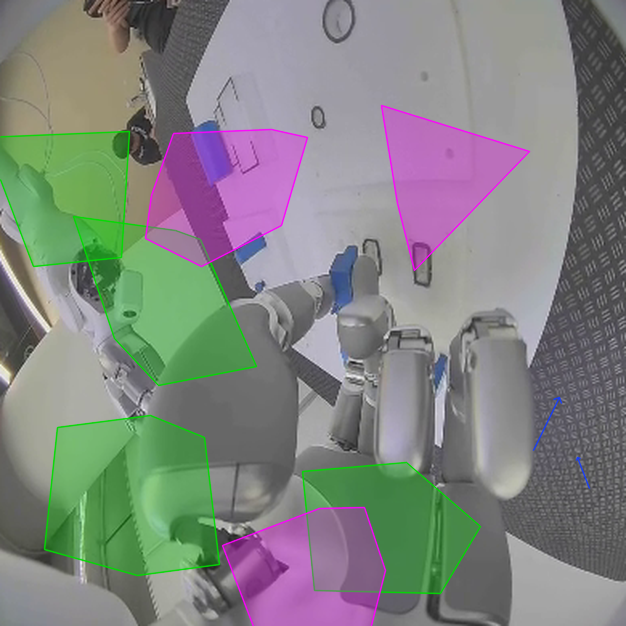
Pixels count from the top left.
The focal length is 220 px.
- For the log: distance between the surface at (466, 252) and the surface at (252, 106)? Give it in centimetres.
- 18.1 cm.
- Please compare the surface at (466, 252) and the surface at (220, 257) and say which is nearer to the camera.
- The surface at (466, 252).
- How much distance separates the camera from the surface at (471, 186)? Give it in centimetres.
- 8.1 cm.
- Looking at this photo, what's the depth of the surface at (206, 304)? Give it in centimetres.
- 144.4 cm.
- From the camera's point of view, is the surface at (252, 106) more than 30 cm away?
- No.
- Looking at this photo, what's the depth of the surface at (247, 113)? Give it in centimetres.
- 14.9 cm.
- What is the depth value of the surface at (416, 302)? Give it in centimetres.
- 13.6 cm.
